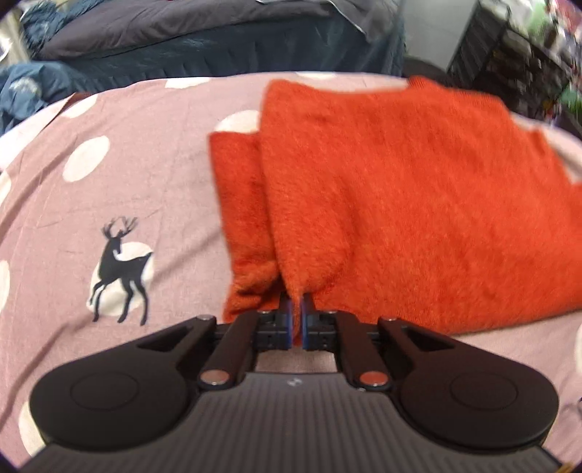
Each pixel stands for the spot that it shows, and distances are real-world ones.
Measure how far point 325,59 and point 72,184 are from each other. About 63.9 centimetres.
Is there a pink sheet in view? Yes.
